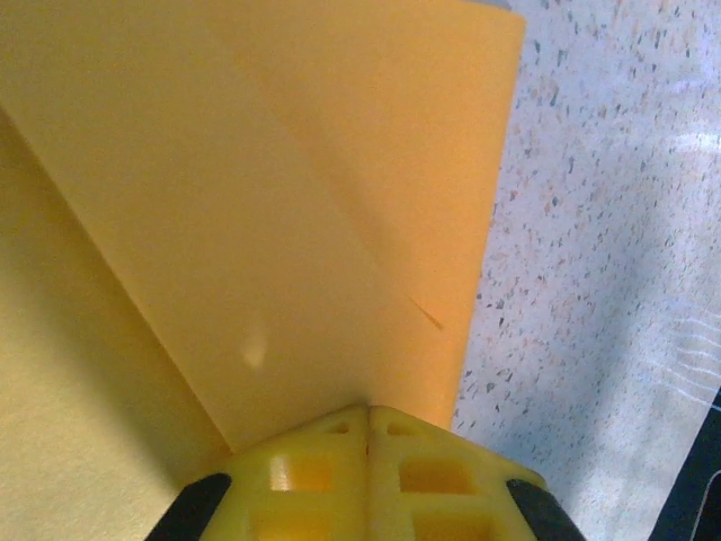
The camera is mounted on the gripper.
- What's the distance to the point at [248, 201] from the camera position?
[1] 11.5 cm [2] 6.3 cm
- [2]
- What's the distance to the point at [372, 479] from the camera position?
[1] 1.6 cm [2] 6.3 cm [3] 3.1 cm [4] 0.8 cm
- [2]
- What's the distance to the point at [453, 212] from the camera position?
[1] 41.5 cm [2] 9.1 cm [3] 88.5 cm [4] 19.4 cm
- [2]
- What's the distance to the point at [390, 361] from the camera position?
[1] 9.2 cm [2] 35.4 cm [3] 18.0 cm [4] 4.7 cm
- [1]
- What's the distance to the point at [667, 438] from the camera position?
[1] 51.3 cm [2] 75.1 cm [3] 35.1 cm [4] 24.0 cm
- [3]
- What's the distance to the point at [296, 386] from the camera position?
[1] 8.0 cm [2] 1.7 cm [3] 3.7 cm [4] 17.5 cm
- [1]
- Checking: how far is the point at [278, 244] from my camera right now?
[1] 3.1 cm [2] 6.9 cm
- [2]
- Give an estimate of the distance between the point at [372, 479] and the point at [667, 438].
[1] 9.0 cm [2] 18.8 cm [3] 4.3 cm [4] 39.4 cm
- [4]
